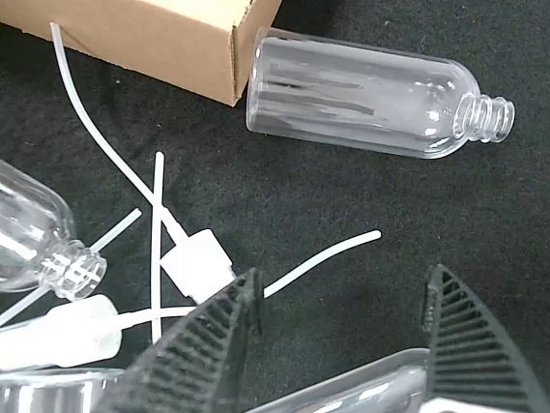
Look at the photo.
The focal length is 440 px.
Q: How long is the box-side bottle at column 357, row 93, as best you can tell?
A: ~11.2 cm
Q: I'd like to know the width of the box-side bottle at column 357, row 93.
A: ~4.1 cm
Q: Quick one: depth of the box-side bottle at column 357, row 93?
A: ~17.3 cm
